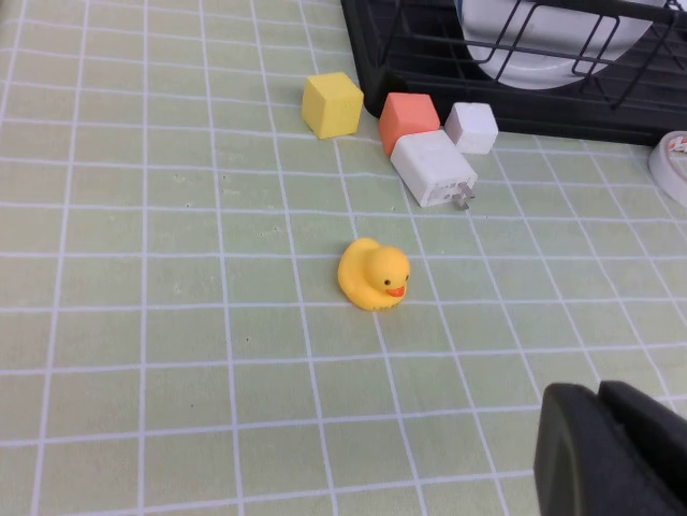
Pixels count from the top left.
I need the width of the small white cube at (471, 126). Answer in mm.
In reality, the small white cube at (471, 126) is 43 millimetres wide.
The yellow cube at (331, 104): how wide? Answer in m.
For the yellow cube at (331, 104), the width is 0.049 metres.
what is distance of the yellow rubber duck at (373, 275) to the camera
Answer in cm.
Seen from the camera, the yellow rubber duck at (373, 275) lies at a depth of 40.4 centimetres.
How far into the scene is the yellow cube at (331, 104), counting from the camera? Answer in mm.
Along the camera's viewing axis, the yellow cube at (331, 104) is 499 millimetres out.
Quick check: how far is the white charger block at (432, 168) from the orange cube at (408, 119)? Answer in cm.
Between the white charger block at (432, 168) and the orange cube at (408, 119), the distance is 4.8 centimetres.
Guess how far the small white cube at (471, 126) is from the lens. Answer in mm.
From where the picture was taken, the small white cube at (471, 126) is about 536 millimetres away.
